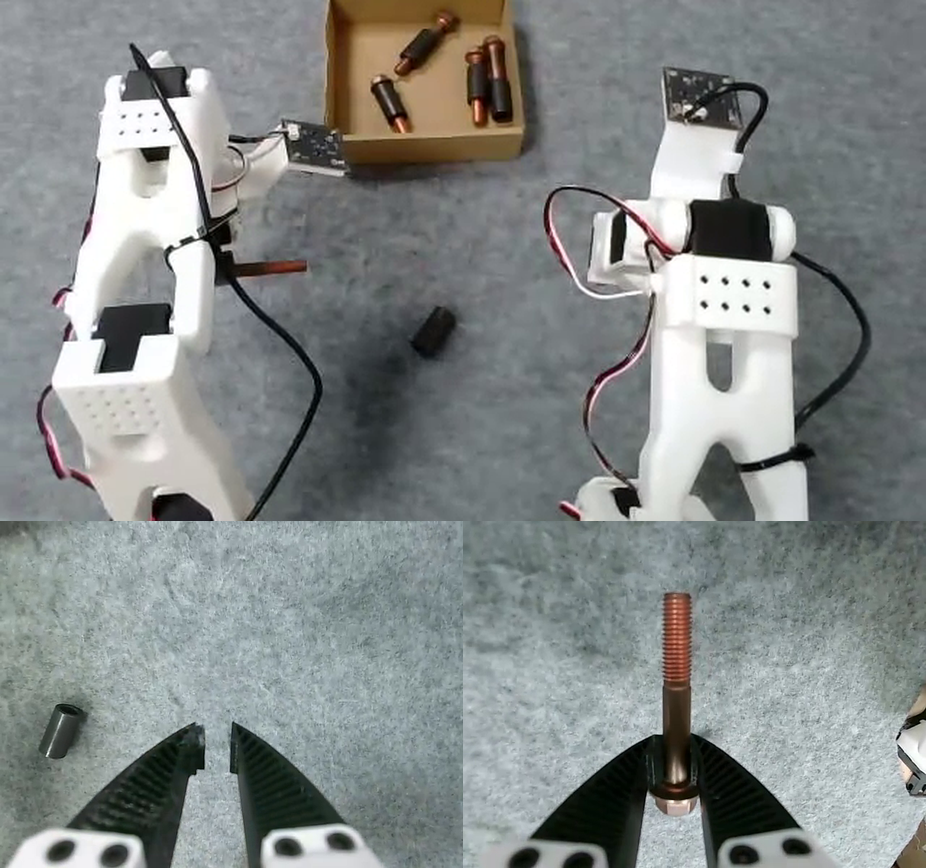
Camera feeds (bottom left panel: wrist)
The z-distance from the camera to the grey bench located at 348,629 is 21 centimetres.
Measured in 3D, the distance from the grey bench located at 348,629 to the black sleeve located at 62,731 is 20 centimetres.
